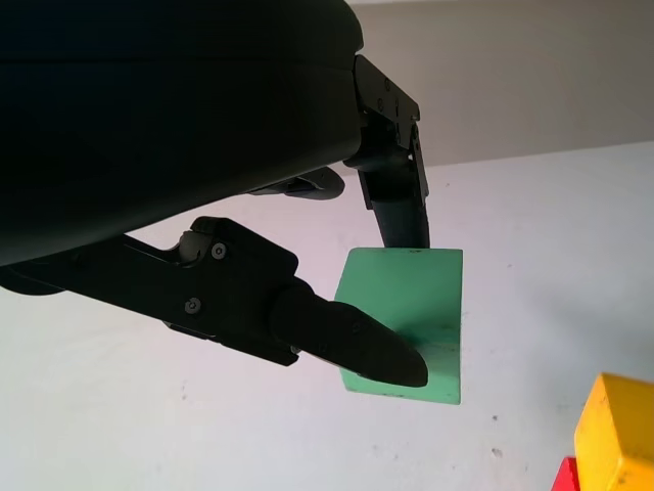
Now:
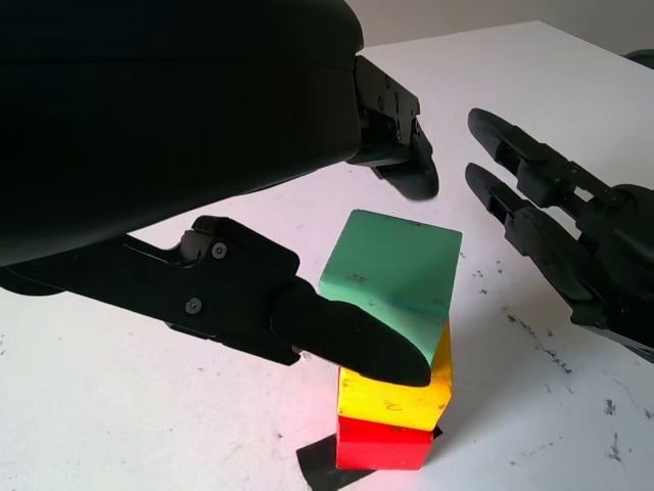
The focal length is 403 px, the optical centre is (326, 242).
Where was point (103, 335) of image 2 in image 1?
[252, 399]
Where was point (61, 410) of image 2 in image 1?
[212, 472]
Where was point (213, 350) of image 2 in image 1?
[366, 430]
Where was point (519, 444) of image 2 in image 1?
out of view
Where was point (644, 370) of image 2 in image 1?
out of view
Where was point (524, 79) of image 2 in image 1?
out of view
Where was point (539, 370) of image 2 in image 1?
out of view
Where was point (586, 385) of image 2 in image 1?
out of view
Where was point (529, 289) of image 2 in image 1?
out of view
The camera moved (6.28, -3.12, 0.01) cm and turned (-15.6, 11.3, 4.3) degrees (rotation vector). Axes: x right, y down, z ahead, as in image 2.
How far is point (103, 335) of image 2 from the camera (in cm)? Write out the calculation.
In image 1: (252, 399)
Lens distortion: small
With the camera's turn undone = (252, 399) rotated by (15.6, -11.3, -4.3) degrees = (182, 295)
Shift in x = 182 - 103 = 79 px
Pixels from centre = 182 - 326 = -144 px
Depth = (focal length · move right - pixels from centre · move ahead) / shift = (403 · 6.28 - (-144) · 0.01) / 79 = (2530.84 - (-1.44)) / 79 = 2532.28 / 79 = 32.1 cm
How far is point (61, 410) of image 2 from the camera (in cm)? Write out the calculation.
In image 1: (212, 472)
Lens distortion: small
With the camera's turn undone = (212, 472) rotated by (15.6, -11.3, -4.3) degrees = (152, 364)
Shift in x = 152 - 61 = 91 px
Pixels from centre = 152 - 326 = -174 px
Depth = (focal length · move right - pixels from centre · move ahead) / shift = (403 · 6.28 - (-174) · 0.01) / 91 = (2530.84 - (-1.74)) / 91 = 2532.58 / 91 = 27.8 cm
